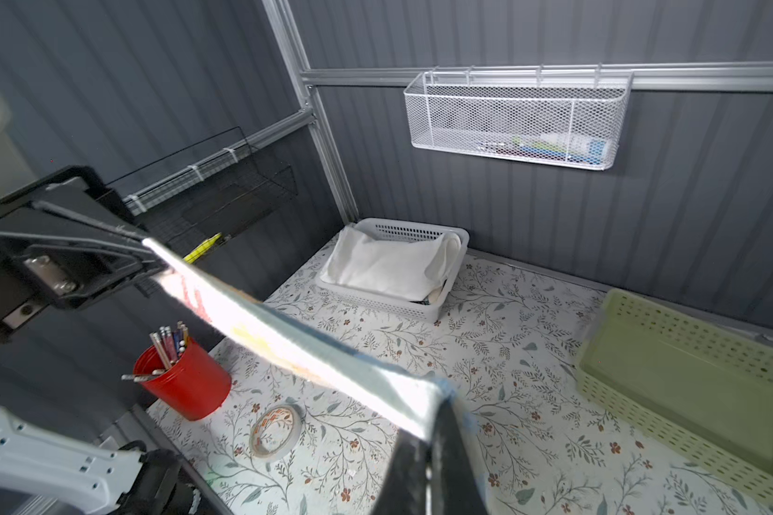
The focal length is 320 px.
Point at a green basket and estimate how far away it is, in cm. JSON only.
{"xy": [720, 396], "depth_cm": 54.9}
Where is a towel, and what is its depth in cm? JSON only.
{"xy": [398, 269], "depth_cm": 83.2}
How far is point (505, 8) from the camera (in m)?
0.56
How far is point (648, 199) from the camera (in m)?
0.62
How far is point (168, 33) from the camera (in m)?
0.64
